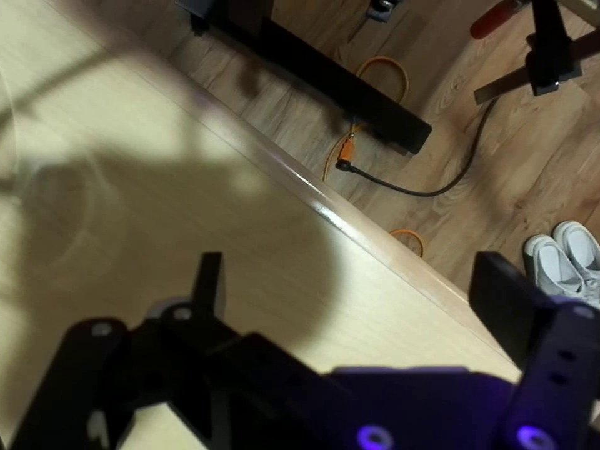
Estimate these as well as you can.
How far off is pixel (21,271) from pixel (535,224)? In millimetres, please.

1307 millimeters.

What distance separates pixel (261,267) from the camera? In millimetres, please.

383 millimeters.

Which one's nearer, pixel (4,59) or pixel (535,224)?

Pixel (4,59).

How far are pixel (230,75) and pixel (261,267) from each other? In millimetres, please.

885 millimeters.

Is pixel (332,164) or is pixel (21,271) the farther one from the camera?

Pixel (332,164).

